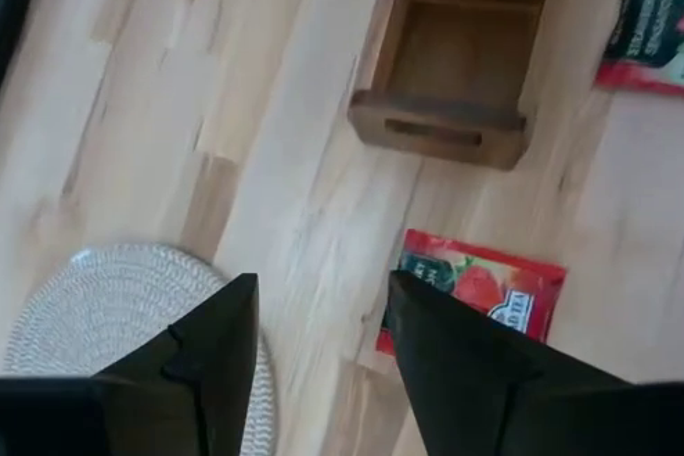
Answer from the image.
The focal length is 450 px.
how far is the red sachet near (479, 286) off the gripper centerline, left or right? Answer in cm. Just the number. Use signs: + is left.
-9
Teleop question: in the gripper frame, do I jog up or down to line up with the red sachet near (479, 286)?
down
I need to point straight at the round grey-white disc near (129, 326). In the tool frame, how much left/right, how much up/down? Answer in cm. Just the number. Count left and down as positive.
+11, +10
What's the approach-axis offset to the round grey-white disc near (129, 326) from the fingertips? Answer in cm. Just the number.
14
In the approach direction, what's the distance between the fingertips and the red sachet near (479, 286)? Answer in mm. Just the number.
100
